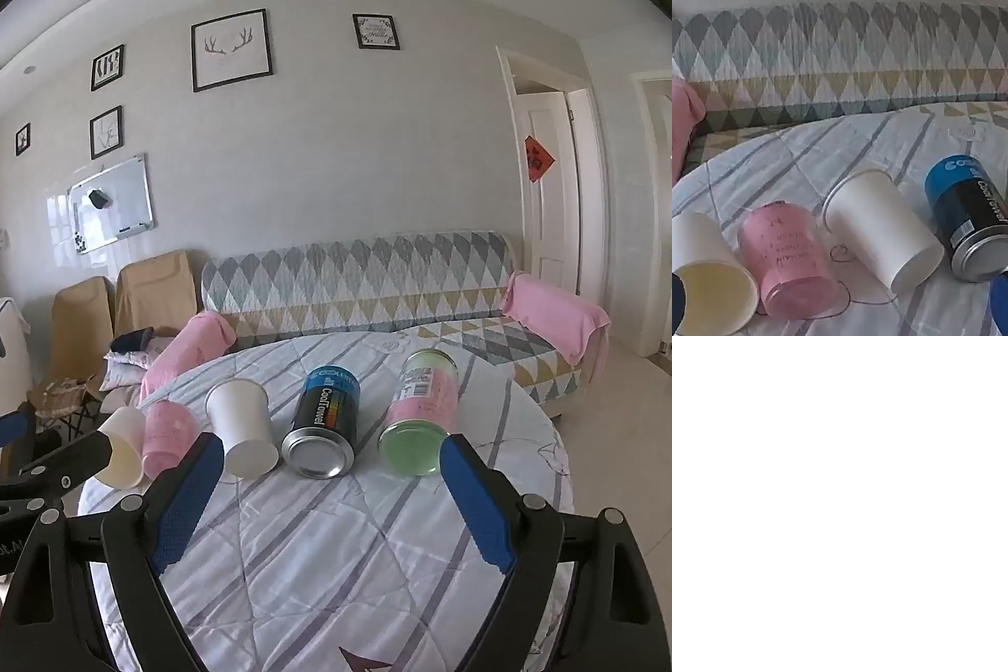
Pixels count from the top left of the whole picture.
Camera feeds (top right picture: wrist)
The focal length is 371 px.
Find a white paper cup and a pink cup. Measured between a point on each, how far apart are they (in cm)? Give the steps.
White paper cup: at (708, 273), depth ~ 22.3 cm
Pink cup: at (793, 261), depth ~ 23.7 cm
Difference across the image ~ 5.5 cm
Depth difference = 23.7 - 22.3 = 1.4 cm
Straight-line distance = sqrt(difference across the image**2 + depth difference**2) = sqrt(5.5**2 + 1.4**2) = 5.7 cm
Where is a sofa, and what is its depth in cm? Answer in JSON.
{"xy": [843, 59], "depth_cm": 135.5}
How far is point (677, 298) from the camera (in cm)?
10.1
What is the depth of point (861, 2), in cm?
142.2
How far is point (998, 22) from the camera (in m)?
1.47
